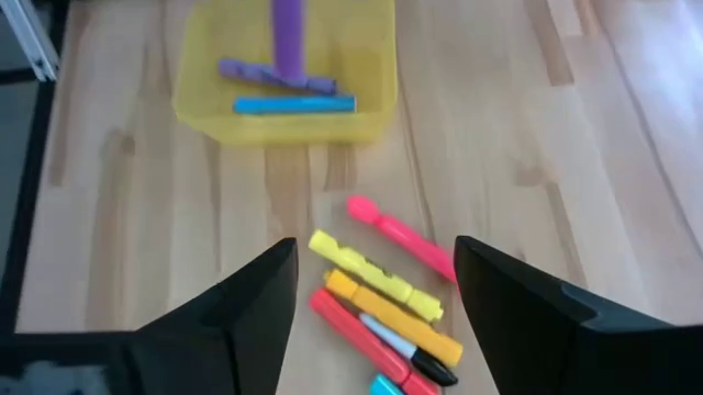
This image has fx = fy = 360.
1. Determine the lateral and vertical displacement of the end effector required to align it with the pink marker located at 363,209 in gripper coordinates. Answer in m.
Right 0.001 meters; down 0.063 meters.
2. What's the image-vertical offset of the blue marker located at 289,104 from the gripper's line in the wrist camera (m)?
Up 0.017 meters.
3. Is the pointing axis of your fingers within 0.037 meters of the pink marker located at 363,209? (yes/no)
No.
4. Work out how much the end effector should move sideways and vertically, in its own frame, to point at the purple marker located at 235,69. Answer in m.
Left 0.125 meters; up 0.048 meters.
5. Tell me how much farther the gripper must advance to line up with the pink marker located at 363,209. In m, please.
About 0.187 meters.
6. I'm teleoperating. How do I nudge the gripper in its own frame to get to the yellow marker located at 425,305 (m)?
Right 0.049 meters; down 0.124 meters; forward 0.137 meters.
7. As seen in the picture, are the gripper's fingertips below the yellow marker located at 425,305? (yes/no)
No.
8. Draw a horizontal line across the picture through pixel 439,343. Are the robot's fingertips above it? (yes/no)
Yes.
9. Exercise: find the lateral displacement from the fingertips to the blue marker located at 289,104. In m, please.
Left 0.067 meters.
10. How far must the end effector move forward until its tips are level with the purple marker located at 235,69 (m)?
About 0.283 meters.
